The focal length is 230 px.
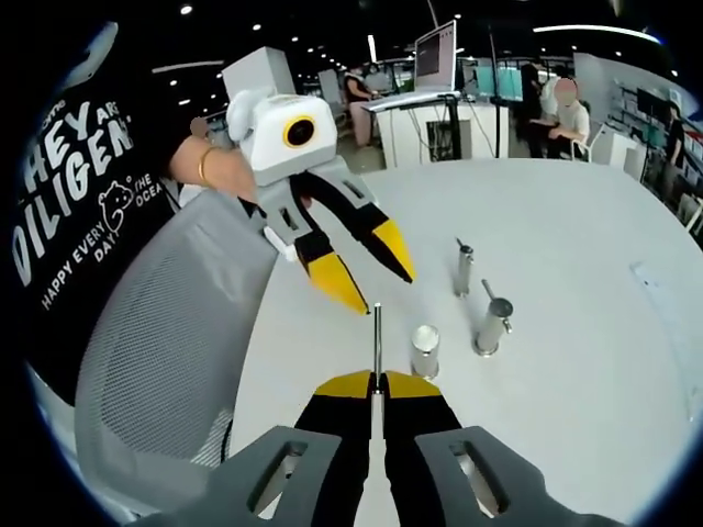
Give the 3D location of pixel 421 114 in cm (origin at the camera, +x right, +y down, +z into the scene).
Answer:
(44.7, -124.6, 155.6)

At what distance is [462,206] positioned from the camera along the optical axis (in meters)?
0.37

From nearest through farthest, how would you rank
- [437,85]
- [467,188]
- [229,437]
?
[229,437] → [467,188] → [437,85]

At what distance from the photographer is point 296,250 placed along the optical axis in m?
0.16

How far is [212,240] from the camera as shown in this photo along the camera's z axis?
0.938ft

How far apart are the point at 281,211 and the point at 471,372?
0.693 feet

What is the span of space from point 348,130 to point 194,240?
182.67 inches

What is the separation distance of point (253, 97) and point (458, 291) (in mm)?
269

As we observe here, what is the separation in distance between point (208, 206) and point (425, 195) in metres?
0.38

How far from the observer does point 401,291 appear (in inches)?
10.42

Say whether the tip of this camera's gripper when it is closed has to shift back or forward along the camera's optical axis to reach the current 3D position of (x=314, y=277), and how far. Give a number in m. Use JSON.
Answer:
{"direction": "forward", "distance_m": 0.024}

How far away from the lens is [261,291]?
33.3cm

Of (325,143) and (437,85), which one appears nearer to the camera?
(325,143)

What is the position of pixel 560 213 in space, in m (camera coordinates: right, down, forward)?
(0.353, -0.100, 0.304)

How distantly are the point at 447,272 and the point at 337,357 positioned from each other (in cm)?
16.0

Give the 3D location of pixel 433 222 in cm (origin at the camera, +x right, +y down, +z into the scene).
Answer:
(10.5, -7.2, 34.9)

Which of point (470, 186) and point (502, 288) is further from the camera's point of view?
point (470, 186)

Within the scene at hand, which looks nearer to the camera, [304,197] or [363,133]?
[304,197]

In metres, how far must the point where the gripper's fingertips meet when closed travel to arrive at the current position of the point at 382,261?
0.09

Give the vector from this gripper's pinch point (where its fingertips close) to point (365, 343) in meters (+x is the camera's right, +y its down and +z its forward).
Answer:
(-0.005, 0.013, 0.101)

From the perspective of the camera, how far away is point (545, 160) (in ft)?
1.57

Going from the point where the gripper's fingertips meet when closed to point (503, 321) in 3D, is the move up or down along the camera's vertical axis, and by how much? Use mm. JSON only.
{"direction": "up", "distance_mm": 24}

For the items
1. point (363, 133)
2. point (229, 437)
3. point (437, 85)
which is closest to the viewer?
point (229, 437)

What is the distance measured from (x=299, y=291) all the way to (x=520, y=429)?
0.29m

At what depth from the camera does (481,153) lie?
1.75 m

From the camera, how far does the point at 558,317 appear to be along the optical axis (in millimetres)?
187

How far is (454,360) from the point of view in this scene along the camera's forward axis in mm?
192
